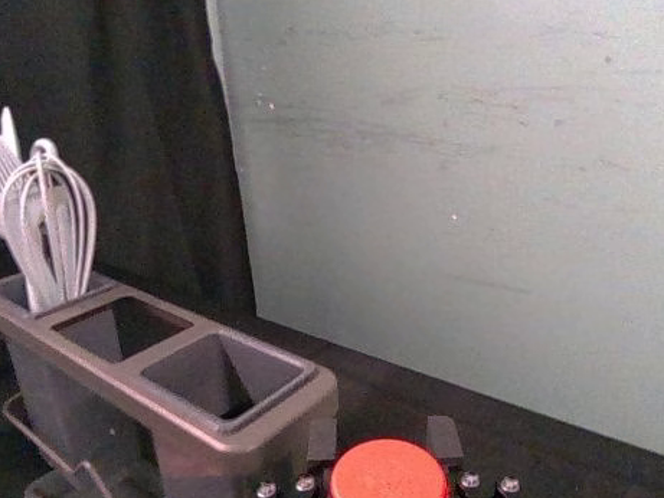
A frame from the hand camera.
Q: For this image, is the camera closer to pixel 579,271 or not, when compared with pixel 144,298?
A: No
Q: Pixel 605,373 to pixel 235,256, how far in centimeters? Round it. Use a full sentence.
A: The segment joining pixel 605,373 and pixel 235,256 has a length of 62 cm.
Q: I need the actual distance from pixel 213,366 to pixel 579,271, not the on-screen one. [centimeters] Round it. Use a full sentence.
A: As the crow flies, pixel 213,366 to pixel 579,271 is 56 cm.
Q: Tell me the distance between pixel 144,298 and pixel 288,383. [centimeters] Round it. Use a full sentence.
A: The direct distance between pixel 144,298 and pixel 288,383 works out to 12 cm.
Q: Depth of pixel 360,481 from the viewer in centimeters? Round it. Use a full sentence.
A: The camera sees pixel 360,481 at a depth of 13 cm.
Q: Report the depth difference of pixel 235,256 with respect to pixel 288,383. [centimeters] Round it. Use a full sentence.
A: The extra depth of pixel 235,256 over pixel 288,383 is 79 cm.
Q: camera to pixel 213,366 distance pls
[centimeters] Round it. Use a full sentence.
A: Pixel 213,366 is at a depth of 27 cm.
